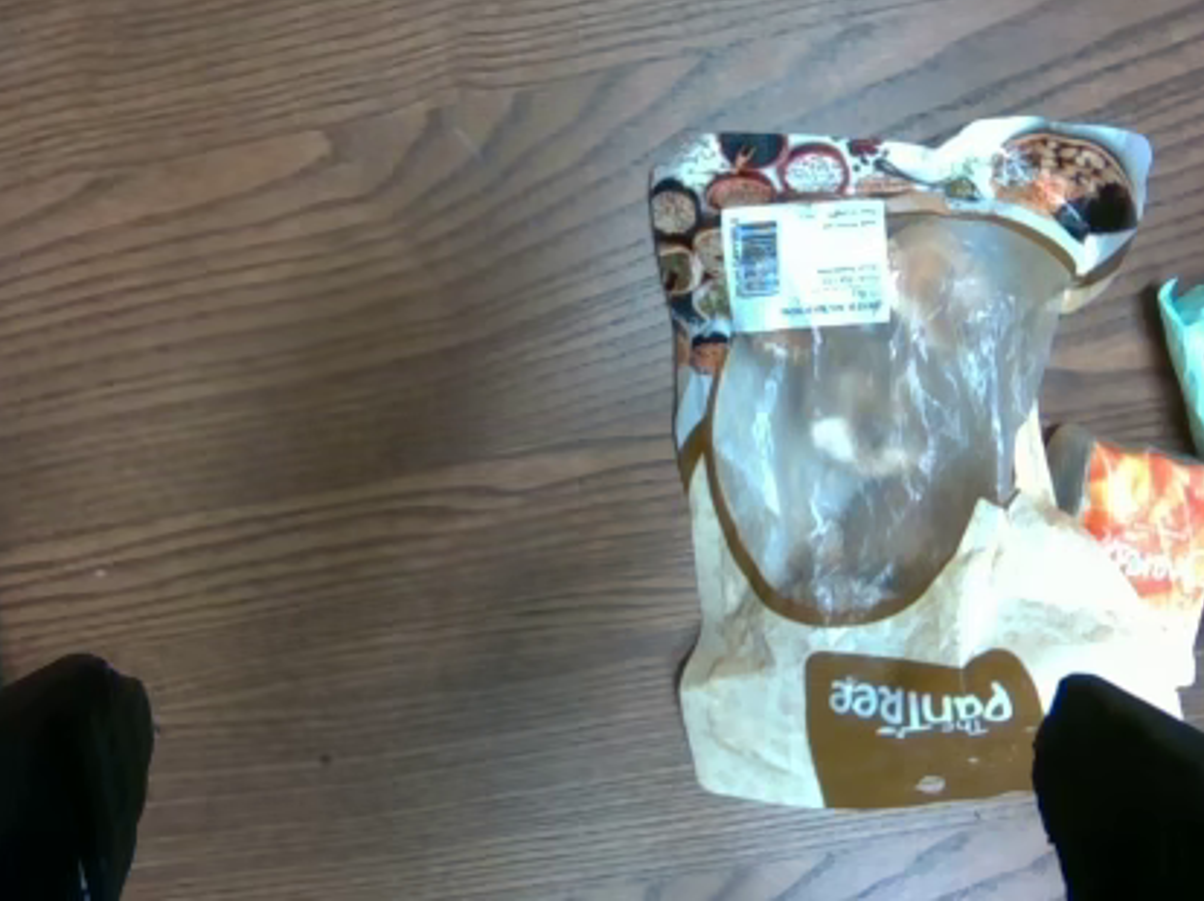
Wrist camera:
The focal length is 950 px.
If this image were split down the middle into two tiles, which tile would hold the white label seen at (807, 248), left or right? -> right
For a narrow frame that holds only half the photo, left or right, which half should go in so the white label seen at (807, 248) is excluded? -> left
